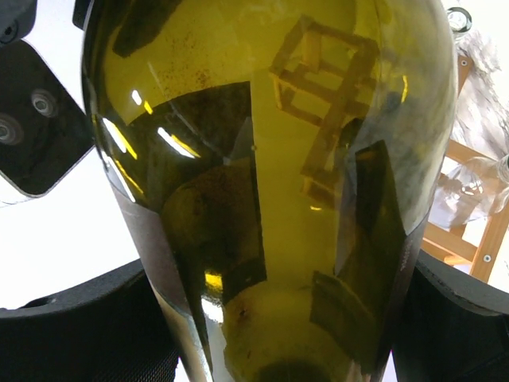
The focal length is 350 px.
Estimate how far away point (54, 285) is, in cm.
63.8
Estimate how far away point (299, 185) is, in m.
0.060
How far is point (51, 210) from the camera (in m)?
0.679
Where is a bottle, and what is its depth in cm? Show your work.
Location: (475, 189)
Opposite edges: (473, 157), (491, 213)
Apparent size = √((491 - 473)² + (213 - 157)²) = 59 px
Real size ≈ 6.8 cm
Depth = focal length · real size / apparent size = 350 · 6.8 / 59 = 40.3 cm
